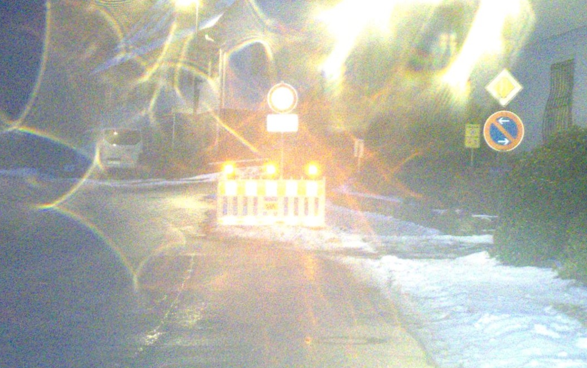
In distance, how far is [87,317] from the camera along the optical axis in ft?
66.0

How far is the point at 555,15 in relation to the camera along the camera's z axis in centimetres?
3696

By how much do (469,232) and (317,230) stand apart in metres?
4.70

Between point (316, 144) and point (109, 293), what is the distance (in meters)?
15.7

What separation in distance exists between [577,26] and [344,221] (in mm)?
6184

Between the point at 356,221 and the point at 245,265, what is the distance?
236cm

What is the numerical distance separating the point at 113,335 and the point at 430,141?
2130 cm

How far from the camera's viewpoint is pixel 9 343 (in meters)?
16.8

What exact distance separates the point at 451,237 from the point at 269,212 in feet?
16.6

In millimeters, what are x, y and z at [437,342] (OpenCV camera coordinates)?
(1296, 1414, 17442)

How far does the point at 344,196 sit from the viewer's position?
3834cm

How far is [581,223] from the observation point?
25.2 meters

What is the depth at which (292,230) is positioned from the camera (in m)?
38.2

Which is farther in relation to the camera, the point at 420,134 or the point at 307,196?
the point at 420,134

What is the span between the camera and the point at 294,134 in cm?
3864

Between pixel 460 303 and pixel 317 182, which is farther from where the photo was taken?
pixel 317 182

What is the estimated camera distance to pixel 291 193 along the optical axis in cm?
3821

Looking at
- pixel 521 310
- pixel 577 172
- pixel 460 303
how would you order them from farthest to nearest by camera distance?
pixel 577 172, pixel 460 303, pixel 521 310

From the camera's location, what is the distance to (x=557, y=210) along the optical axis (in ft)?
83.6

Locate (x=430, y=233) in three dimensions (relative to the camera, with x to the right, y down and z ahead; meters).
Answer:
(2.70, 0.97, 38.13)

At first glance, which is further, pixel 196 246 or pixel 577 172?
pixel 196 246

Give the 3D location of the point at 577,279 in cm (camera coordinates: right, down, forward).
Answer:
(332, 110, 2250)

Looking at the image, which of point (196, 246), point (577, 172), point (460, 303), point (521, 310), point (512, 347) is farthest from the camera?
point (196, 246)
